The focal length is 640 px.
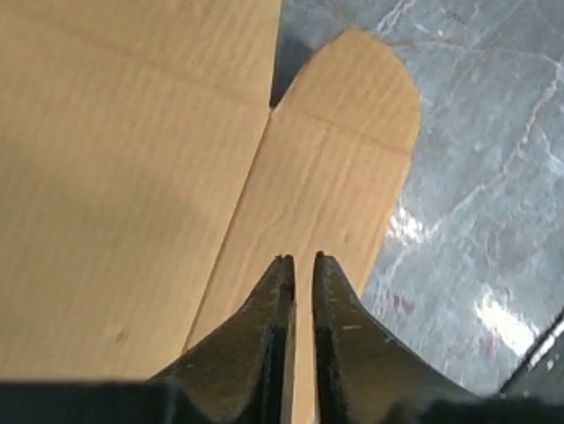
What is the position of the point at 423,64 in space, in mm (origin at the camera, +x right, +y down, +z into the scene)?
(50, -52, 221)

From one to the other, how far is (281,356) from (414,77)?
146 mm

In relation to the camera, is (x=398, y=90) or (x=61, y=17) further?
(x=398, y=90)

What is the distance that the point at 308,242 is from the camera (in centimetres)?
21.9

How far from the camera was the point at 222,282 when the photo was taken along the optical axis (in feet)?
0.697

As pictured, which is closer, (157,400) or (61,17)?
(157,400)

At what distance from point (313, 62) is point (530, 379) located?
157 millimetres

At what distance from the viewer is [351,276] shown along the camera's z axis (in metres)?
0.225

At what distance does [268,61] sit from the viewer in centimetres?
20.4

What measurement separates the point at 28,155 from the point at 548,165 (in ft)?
0.611

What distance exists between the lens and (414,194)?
230 mm

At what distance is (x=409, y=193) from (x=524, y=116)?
5.5 cm

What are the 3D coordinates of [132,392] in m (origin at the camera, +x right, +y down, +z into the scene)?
(-0.008, 0.010, 0.035)

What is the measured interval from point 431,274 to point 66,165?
0.437ft

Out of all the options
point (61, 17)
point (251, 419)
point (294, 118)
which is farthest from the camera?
point (294, 118)

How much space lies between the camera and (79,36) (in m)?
0.189

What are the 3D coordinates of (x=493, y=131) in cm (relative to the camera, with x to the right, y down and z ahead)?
(7.9, -3.0, 23.4)

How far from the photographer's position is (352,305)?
0.113 m

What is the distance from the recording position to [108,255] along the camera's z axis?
20.1 centimetres

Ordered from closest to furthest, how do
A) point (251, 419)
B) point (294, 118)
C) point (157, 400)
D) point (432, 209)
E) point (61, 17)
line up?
point (157, 400) < point (251, 419) < point (61, 17) < point (294, 118) < point (432, 209)

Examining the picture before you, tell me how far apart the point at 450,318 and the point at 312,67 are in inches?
4.32

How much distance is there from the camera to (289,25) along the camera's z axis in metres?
0.206

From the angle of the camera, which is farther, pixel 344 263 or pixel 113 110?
pixel 344 263
